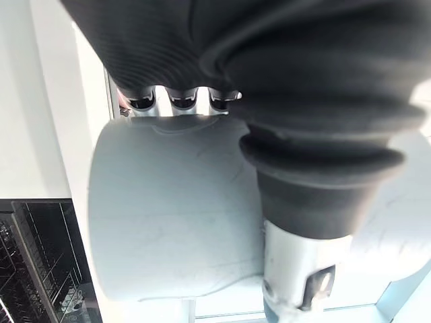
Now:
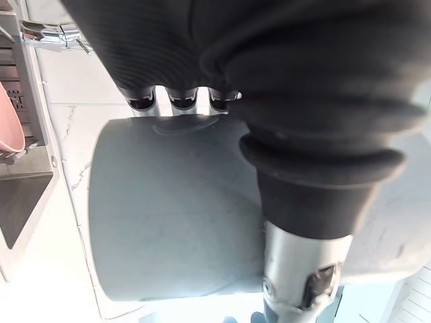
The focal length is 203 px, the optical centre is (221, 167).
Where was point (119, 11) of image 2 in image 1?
on the gripper
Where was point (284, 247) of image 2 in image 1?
on the gripper
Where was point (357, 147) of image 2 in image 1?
on the gripper
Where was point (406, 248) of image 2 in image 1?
moved
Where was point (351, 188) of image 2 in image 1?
on the gripper
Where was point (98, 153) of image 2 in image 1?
on the gripper
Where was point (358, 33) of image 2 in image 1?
on the gripper
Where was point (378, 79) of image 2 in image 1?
on the gripper
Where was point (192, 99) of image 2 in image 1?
on the gripper
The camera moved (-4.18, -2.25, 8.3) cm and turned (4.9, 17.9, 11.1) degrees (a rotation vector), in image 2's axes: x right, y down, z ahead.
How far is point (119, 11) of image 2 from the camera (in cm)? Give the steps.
In image 1: it moves with the camera, so can't triangulate
Depth ~ 5.5 cm
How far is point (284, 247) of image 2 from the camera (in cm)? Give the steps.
In image 1: it moves with the camera, so can't triangulate
Depth ~ 7.0 cm
